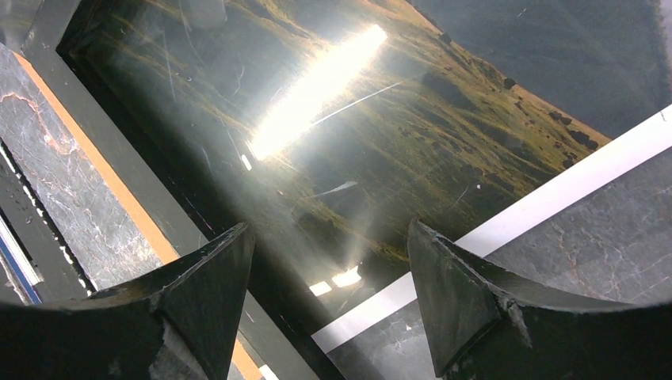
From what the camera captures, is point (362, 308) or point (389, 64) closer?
point (389, 64)

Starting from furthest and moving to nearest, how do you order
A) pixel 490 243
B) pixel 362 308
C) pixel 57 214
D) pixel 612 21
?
pixel 57 214 > pixel 362 308 > pixel 490 243 > pixel 612 21

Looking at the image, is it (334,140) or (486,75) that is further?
(334,140)

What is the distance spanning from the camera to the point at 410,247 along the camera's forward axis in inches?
5.75

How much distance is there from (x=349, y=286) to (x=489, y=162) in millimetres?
88

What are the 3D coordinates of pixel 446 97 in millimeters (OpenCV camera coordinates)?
(46, -38, 139)

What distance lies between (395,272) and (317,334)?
0.059 metres

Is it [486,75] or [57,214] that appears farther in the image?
[57,214]

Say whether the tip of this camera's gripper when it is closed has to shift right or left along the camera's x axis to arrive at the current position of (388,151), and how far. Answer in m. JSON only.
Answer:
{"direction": "right", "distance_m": 0.026}

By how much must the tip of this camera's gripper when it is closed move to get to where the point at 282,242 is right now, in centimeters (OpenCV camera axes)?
(-2.5, 1.0, 3.0)

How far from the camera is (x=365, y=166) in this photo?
0.156 m

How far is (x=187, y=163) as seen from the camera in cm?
18.8

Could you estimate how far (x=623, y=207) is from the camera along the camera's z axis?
128mm

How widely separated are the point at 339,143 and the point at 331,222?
0.038m

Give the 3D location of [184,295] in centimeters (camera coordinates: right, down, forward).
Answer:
(-3.5, 2.5, 8.1)

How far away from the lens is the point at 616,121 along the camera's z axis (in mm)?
121

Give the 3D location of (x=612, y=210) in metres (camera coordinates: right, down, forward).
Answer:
(0.106, 0.008, 0.129)

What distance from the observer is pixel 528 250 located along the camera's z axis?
142 millimetres

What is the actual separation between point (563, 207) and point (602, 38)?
0.061 meters

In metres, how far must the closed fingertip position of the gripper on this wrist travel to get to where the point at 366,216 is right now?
0.021

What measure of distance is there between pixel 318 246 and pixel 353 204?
1.16 inches

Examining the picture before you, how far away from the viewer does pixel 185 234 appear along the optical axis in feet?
0.587

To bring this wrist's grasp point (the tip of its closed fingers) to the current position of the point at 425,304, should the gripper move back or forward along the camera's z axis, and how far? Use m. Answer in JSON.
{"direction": "back", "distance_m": 0.027}

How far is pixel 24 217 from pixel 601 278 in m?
0.370

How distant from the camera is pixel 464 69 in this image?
0.134 meters

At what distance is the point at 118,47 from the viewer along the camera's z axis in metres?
0.189

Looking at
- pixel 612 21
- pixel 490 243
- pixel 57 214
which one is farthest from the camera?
pixel 57 214
